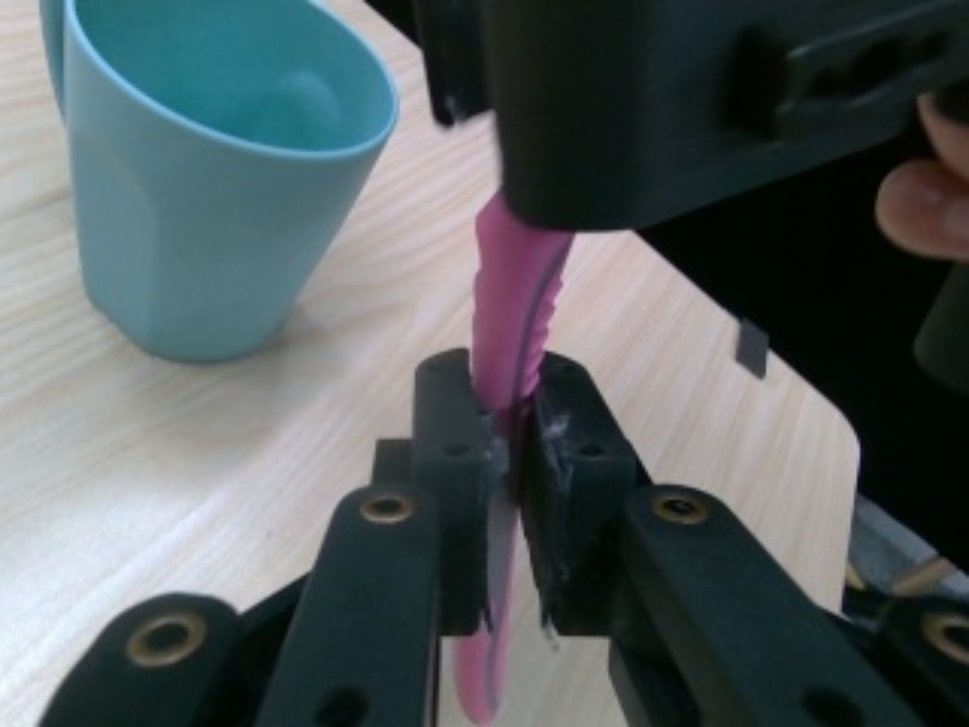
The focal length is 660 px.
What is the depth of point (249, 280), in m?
0.199
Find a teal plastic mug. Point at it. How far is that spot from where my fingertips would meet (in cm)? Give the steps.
Where the fingertips would meet: pixel (489, 407), depth ≈ 11.4 cm
Teal plastic mug: pixel (225, 95), depth ≈ 22.3 cm
Forward = object depth - fingertip depth = 22.3 - 11.4 = 10.9 cm
Right of the fingertips ≈ -8.0 cm
Down from the fingertips ≈ -9.9 cm
Straight-line distance = √(forward² + right² + down²) = √(10.9² + (-8.0)² + (-9.9)²) = 16.8 cm
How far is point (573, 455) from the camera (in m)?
0.077
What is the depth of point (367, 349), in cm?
26.9
